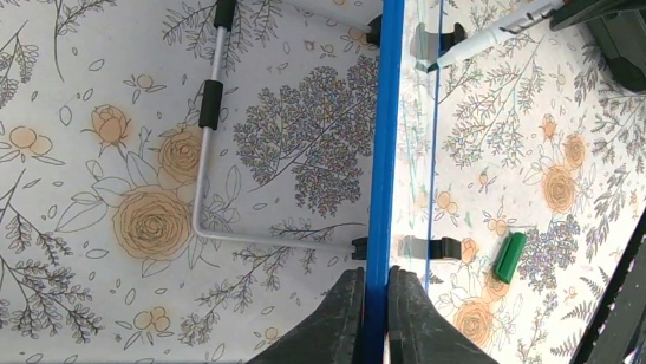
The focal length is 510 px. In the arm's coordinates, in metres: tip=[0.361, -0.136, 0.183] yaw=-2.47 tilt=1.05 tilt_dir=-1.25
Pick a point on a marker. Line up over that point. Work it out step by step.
Marker: at (530, 15)
Spot straight below the gripper: (235, 270)
Gap right in the image: about 0.093 m
Gap up in the image: about 0.116 m
Image right, in the arm's axes = (cos(yaw), sin(yaw)) = (cos(-2.47), sin(-2.47)) = (-0.783, -0.622)
Image up, in the arm's axes = (-sin(yaw), cos(yaw)) = (0.622, -0.783)
Move = gap right * image right + gap up * image up = 0.093 * (-0.783, -0.622) + 0.116 * (0.622, -0.783) = (-0.001, -0.149) m
New position = tip + move = (0.361, -0.136) + (-0.001, -0.149) = (0.360, -0.285) m
Length of the move = sqrt((-0.001)^2 + (-0.149)^2) = 0.149 m
Already lined up (within 0.02 m)? 0.149 >= 0.02, so no
